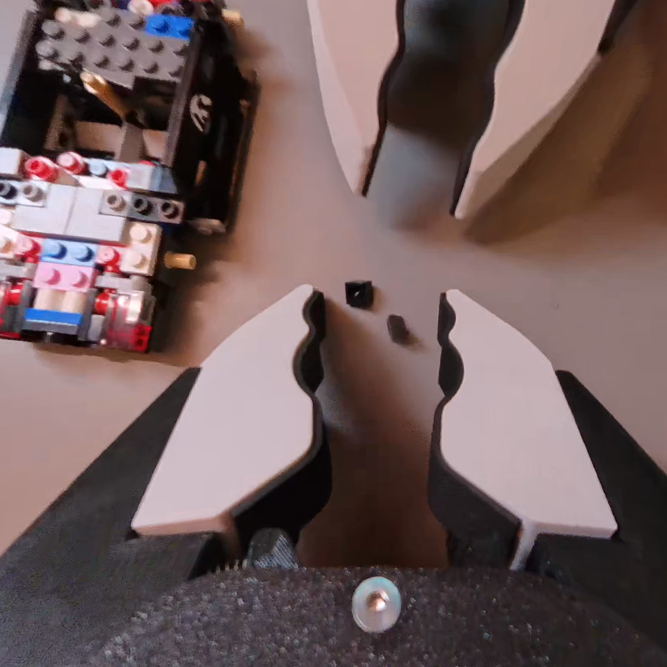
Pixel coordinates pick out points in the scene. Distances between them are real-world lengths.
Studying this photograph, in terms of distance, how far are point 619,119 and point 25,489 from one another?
25.2cm

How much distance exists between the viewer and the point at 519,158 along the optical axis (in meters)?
0.116

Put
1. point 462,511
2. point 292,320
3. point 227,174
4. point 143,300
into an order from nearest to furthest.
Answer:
point 462,511, point 292,320, point 143,300, point 227,174

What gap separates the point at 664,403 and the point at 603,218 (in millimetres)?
72

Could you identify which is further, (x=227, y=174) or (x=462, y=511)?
(x=227, y=174)

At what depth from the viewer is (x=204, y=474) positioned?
0.072 m

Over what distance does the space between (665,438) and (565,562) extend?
0.113 metres

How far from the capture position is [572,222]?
0.475 ft

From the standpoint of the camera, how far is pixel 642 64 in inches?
6.00

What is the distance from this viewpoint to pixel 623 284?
0.140 meters

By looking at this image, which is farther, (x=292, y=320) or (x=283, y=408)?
(x=292, y=320)

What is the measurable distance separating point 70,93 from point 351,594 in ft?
0.581

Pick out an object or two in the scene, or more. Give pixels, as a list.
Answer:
- partly stripped lego car (108, 163)

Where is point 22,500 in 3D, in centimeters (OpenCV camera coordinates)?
(-9.7, 5.3, 14.5)

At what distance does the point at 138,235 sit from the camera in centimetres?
13.3

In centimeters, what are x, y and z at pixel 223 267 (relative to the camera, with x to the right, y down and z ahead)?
(-3.8, -2.4, 15.3)

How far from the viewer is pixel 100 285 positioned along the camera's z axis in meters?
0.133

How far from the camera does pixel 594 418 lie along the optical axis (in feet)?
0.246
